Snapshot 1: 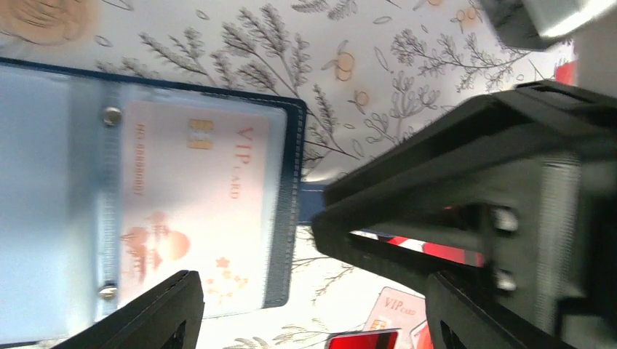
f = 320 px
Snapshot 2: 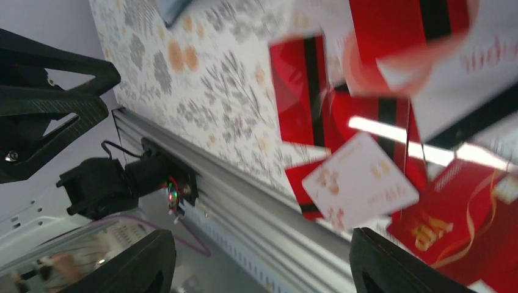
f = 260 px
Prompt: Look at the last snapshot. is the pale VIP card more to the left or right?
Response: right

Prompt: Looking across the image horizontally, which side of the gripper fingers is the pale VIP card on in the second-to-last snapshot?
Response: left

